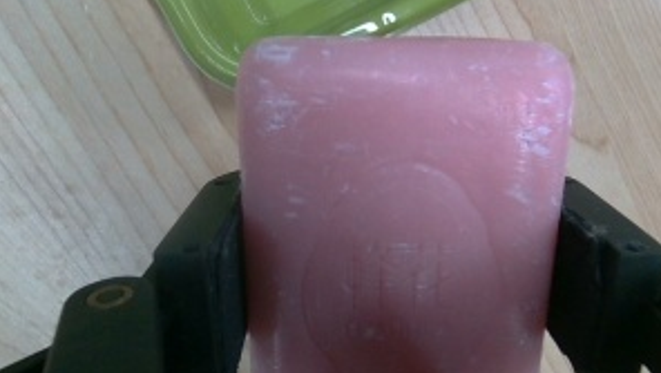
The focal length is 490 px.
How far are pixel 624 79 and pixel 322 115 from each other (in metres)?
0.147

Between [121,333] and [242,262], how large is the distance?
0.023 metres

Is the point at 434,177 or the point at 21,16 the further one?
the point at 21,16

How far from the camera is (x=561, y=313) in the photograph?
0.263 feet

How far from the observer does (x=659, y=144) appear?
6.79 inches

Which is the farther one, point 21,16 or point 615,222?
point 21,16

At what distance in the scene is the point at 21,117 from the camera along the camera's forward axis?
15.3 cm

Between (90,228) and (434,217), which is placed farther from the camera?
(90,228)

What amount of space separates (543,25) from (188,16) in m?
0.117

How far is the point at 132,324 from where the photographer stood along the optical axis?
65 millimetres

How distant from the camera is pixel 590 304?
0.238ft

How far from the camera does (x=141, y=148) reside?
0.158 metres

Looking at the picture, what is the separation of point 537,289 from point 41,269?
0.510 ft

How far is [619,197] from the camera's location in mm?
176

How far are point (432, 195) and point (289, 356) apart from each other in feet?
0.116

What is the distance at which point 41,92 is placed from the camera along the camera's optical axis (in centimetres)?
15.1

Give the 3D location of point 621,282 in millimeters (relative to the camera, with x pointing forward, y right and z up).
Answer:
(69, 43, -14)

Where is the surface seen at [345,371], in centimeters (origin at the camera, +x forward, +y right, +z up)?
(7.9, 0.2, -3.0)

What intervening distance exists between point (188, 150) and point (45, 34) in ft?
0.171

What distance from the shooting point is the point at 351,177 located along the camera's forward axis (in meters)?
0.071

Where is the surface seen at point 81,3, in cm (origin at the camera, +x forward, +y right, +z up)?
(14.6, -7.3, 5.4)
